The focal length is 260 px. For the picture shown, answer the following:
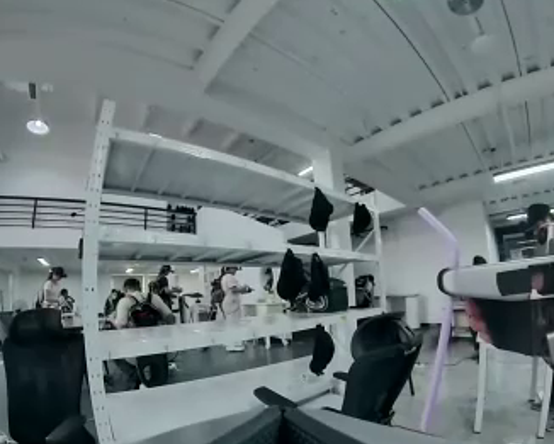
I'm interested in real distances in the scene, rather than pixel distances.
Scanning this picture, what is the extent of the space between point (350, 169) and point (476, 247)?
3.346m

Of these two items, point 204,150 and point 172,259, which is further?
point 172,259

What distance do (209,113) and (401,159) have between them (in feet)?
8.447

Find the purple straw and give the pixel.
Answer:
(440, 351)

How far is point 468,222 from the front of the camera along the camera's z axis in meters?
4.471

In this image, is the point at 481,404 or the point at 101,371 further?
the point at 481,404

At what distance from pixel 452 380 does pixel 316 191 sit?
9.187ft

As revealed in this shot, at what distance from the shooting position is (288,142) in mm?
2471

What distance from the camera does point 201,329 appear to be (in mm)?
1102

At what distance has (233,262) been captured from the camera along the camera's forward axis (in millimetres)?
1723

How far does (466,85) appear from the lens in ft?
6.393

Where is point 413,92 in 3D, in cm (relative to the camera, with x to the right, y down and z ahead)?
(121.7, -122.3, 216.3)

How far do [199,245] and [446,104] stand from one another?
2.577 meters

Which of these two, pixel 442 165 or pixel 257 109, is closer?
pixel 257 109

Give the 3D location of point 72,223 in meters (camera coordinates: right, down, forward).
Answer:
(-4.665, -0.182, 5.025)

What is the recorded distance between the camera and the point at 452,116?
2.184m

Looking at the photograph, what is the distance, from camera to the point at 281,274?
4.170 feet

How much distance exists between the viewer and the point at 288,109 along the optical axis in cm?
240.7
